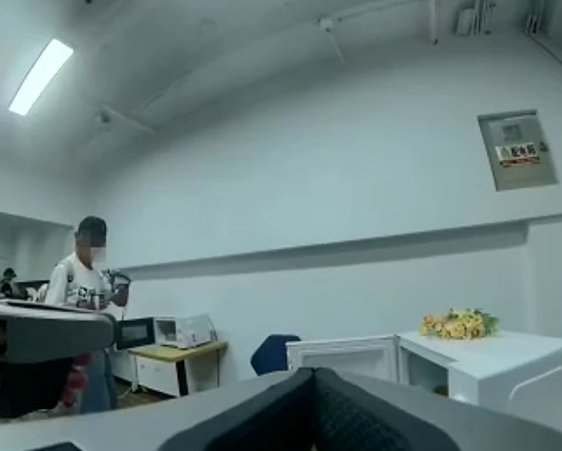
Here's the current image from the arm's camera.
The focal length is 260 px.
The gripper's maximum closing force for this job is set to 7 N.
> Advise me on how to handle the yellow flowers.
Grip them gently and lift slowly so the petals and leaves aren't crushed.
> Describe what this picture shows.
A person in a cap and white top stands in a pale-walled room with an open microwave on a small table, an open white cabinet with yellow flowers on top, and dark gripper parts in the foreground.
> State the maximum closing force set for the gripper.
The maximum closing force is set to 7 N.
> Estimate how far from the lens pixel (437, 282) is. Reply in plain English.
Roughly 153 centimetres.
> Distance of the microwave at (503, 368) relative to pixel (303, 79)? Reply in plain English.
Approximately 244 centimetres.
